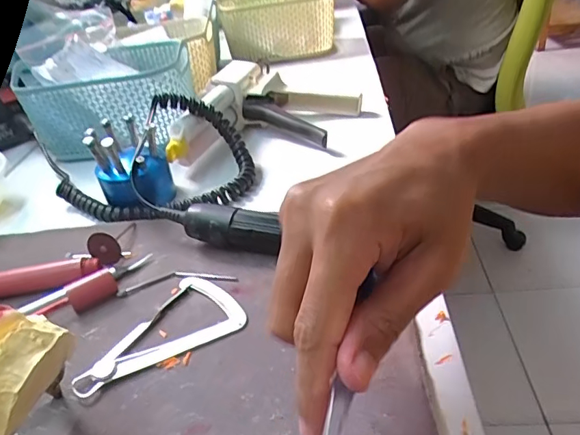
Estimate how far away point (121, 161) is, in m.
0.381
